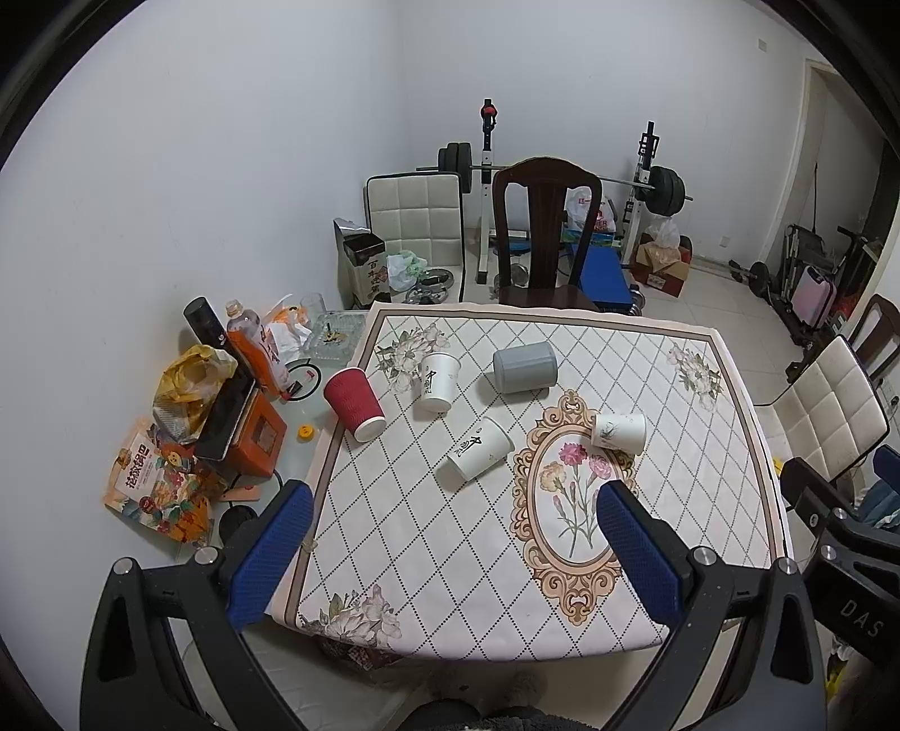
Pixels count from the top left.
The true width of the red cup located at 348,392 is three inches.
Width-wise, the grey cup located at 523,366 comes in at three inches.
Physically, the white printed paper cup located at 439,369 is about four inches in length.
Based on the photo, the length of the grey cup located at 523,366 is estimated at four inches.
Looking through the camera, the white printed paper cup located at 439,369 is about twenty-four inches away.
